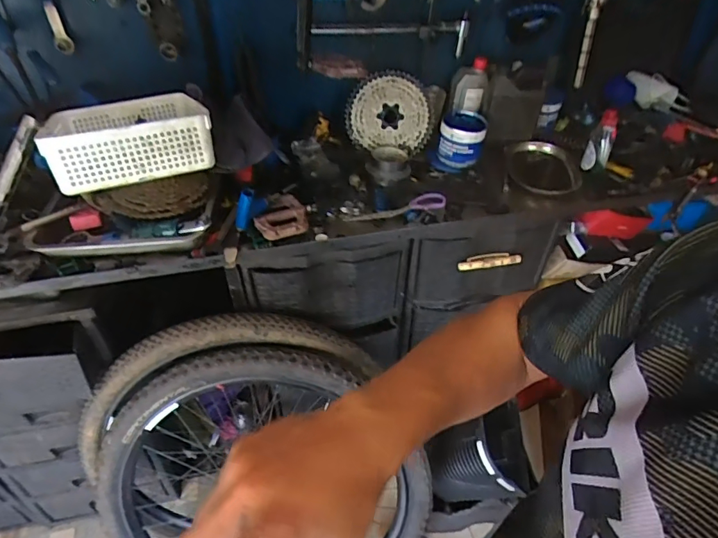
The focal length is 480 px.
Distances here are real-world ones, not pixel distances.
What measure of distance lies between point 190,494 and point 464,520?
758 millimetres

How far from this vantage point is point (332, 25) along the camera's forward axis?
3.472 feet

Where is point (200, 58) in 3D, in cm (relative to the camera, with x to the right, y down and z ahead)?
(-32.8, -43.8, 99.1)

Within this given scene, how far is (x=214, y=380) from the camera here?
0.94 meters

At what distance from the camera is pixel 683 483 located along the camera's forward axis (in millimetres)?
199

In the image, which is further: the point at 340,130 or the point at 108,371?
the point at 340,130

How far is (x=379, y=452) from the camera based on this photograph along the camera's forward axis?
0.29 m

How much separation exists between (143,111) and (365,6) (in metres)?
0.52

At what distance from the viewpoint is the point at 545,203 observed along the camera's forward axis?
102.5 cm

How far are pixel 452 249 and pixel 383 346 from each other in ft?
0.89

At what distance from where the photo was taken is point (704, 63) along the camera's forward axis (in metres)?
1.18

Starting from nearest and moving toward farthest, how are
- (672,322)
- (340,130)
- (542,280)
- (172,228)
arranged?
1. (672,322)
2. (172,228)
3. (340,130)
4. (542,280)

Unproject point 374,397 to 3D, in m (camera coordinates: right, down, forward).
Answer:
(0.010, 0.088, 0.325)

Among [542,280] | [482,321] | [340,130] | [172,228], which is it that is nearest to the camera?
[482,321]

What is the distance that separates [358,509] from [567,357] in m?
0.18

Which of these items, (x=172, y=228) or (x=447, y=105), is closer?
(x=172, y=228)

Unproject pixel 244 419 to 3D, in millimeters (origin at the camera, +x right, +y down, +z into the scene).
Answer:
(-322, 425, 1341)

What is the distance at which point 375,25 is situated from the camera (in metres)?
1.08

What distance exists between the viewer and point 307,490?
0.838ft

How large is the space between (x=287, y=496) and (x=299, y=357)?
705mm

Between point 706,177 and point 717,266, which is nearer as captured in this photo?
point 717,266

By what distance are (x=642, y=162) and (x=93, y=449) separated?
1.34 m

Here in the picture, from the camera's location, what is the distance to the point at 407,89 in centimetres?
108.3
